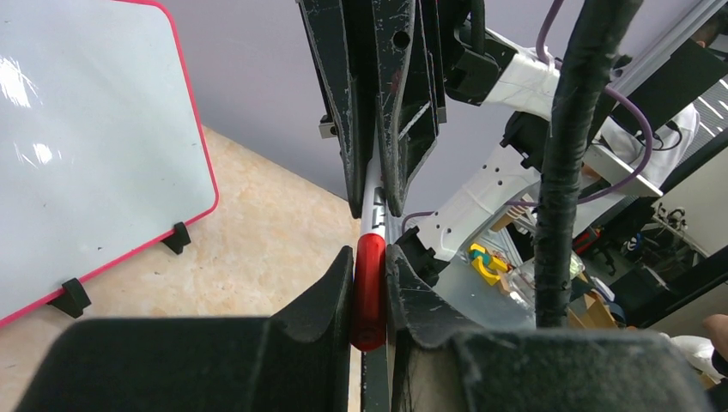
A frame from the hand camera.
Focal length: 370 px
If the robot picked up the whiteboard at (107,178), it would carry it to the marker at (367,338) by moving it to the right in the frame.
Pushing the marker at (367,338) to the whiteboard at (107,178) moves it, in depth from the camera, farther
Vertical direction of the marker at (367,338) from the whiteboard at (107,178) in the frame: down
